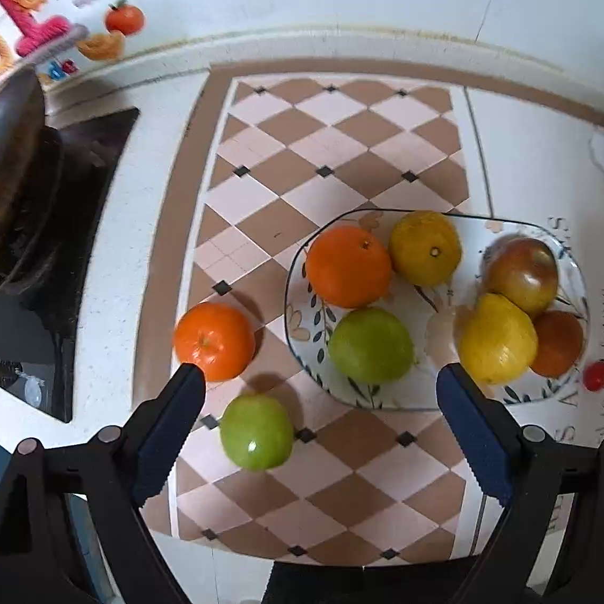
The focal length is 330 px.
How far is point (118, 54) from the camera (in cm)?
31.8
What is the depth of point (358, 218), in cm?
26.4
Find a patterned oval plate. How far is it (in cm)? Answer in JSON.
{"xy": [429, 313], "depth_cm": 25.7}
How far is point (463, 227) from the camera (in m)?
0.259
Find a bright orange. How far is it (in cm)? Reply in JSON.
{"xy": [214, 336], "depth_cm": 22.2}
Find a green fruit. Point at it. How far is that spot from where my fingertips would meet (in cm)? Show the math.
Where the fingertips would meet: pixel (318, 360), depth ≈ 13.1 cm
Green fruit: pixel (370, 346), depth ≈ 20.6 cm
Ahead = object depth - fingertip depth = 20.6 - 13.1 = 7.5 cm
Right of the fingertips ≈ 3.3 cm
Down from the fingertips ≈ 1.1 cm
Distance = √(ahead² + right² + down²) = √(7.5² + 3.3² + 1.1²) = 8.3 cm
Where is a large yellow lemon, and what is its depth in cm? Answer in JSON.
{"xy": [426, 251], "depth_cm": 21.3}
